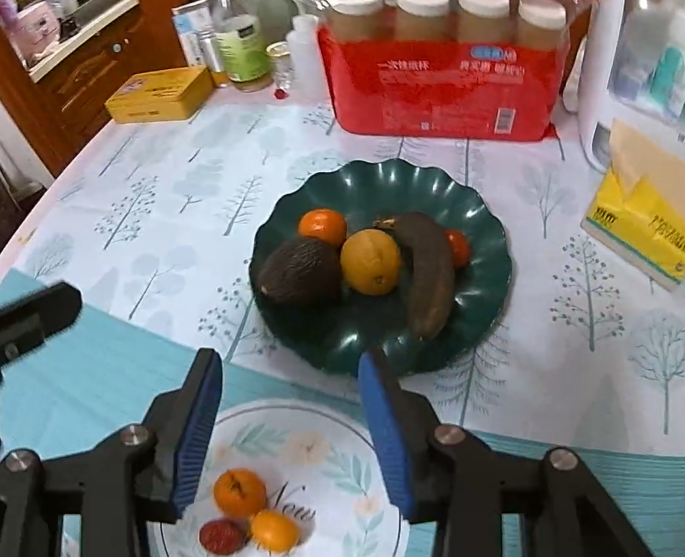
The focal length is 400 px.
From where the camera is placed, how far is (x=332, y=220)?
0.37 metres

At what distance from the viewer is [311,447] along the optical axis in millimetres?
297

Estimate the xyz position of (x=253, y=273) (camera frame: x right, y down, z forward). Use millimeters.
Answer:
(-81, -4, 358)

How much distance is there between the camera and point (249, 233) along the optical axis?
423 mm

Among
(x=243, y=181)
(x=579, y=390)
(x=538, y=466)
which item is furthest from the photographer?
(x=243, y=181)

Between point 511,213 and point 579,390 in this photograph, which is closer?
point 579,390

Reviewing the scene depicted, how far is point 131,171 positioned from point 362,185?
0.35 meters

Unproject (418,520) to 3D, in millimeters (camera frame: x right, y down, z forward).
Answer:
(17, 50, 72)

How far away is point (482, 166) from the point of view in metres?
0.44

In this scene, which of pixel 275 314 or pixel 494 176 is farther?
pixel 494 176

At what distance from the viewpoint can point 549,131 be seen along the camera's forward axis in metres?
0.47

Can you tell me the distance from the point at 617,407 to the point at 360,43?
42.8 cm

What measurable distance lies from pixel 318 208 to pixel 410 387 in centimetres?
20.7

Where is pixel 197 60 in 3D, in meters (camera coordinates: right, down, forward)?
(-0.254, -0.394, 0.608)

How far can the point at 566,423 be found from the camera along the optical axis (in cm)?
28.1

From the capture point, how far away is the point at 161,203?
1.535 feet

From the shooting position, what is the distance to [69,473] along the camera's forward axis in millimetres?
63

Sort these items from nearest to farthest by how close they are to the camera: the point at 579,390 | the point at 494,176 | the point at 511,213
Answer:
the point at 579,390
the point at 511,213
the point at 494,176

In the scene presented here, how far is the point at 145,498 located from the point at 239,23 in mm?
619

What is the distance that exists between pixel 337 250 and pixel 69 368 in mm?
313

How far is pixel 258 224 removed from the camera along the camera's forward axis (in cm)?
42.8

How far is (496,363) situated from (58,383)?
0.43 metres
